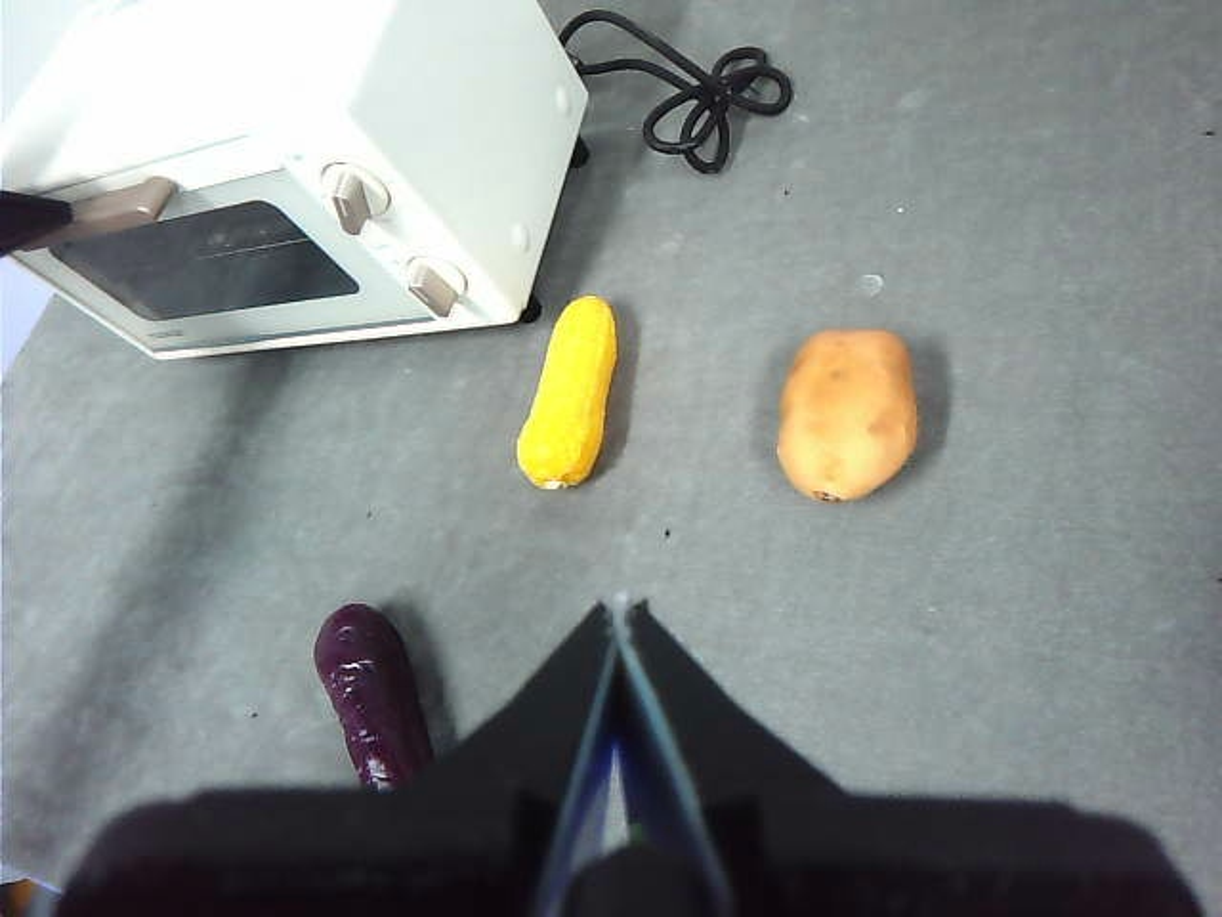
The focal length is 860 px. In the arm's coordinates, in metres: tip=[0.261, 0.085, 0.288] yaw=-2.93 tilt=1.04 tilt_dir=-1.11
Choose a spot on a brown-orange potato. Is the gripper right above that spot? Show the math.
Brown-orange potato: at (848, 411)
Spot straight below the gripper: (885, 897)
Error right in the image ≈ 0.025 m (measured in the arm's xy plane; from this camera angle, the point appears left of the landing spot)
Error up in the image ≈ 0.187 m
Image right, in the arm's axes = (cos(yaw), sin(yaw)) = (cos(-2.93), sin(-2.93)) = (-0.978, -0.210)
Image up, in the arm's axes = (-sin(yaw), cos(yaw)) = (0.210, -0.978)
Move = error right × image right + error up × image up = 0.025 × (-0.978, -0.210) + 0.187 × (0.210, -0.978) = (0.015, -0.188) m
Goal = tip + move = (0.261, 0.085) + (0.015, -0.188) = (0.276, -0.103) m
Distance to move = √(0.015² + (-0.188)²) = 0.189 m
Lined up (within 0.02 m)? 0.189 ≥ 0.02, so no
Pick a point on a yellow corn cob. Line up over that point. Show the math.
Yellow corn cob: at (568, 392)
Spot straight below the gripper: (885, 897)
Error right in the image ≈ -0.128 m
Error up in the image ≈ 0.257 m
Image right, in the arm's axes = (cos(yaw), sin(yaw)) = (cos(-2.93), sin(-2.93)) = (-0.978, -0.210)
Image up, in the arm's axes = (-sin(yaw), cos(yaw)) = (0.210, -0.978)
Move = error right × image right + error up × image up = -0.128 × (-0.978, -0.210) + 0.257 × (0.210, -0.978) = (0.179, -0.224) m
Goal = tip + move = (0.261, 0.085) + (0.179, -0.224) = (0.440, -0.139) m
Distance to move = √(0.179² + (-0.224)²) = 0.287 m
Lined up before the move (within 0.02 m)? 0.287 ≥ 0.02, so no
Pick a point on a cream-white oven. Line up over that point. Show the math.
Cream-white oven: at (325, 153)
Spot straight below the gripper: (885, 897)
Error right in the image ≈ -0.200 m
Error up in the image ≈ 0.324 m
Image right, in the arm's axes = (cos(yaw), sin(yaw)) = (cos(-2.93), sin(-2.93)) = (-0.978, -0.210)
Image up, in the arm's axes = (-sin(yaw), cos(yaw)) = (0.210, -0.978)
Move = error right × image right + error up × image up = -0.200 × (-0.978, -0.210) + 0.324 × (0.210, -0.978) = (0.264, -0.275) m
Goal = tip + move = (0.261, 0.085) + (0.264, -0.275) = (0.525, -0.190) m
Distance to move = √(0.264² + (-0.275)²) = 0.381 m
Lined up before the move (within 0.02 m)? 0.381 ≥ 0.02, so no
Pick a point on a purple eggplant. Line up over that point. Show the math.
Purple eggplant: at (369, 692)
Spot straight below the gripper: (885, 897)
Error right in the image ≈ -0.241 m
Error up in the image ≈ 0.102 m
Image right, in the arm's axes = (cos(yaw), sin(yaw)) = (cos(-2.93), sin(-2.93)) = (-0.978, -0.210)
Image up, in the arm's axes = (-sin(yaw), cos(yaw)) = (0.210, -0.978)
Move = error right × image right + error up × image up = -0.241 × (-0.978, -0.210) + 0.102 × (0.210, -0.978) = (0.257, -0.049) m
Goal = tip + move = (0.261, 0.085) + (0.257, -0.049) = (0.518, 0.036) m
Distance to move = √(0.257² + (-0.049)²) = 0.262 m
Lined up before the move (within 0.02 m)? 0.262 ≥ 0.02, so no
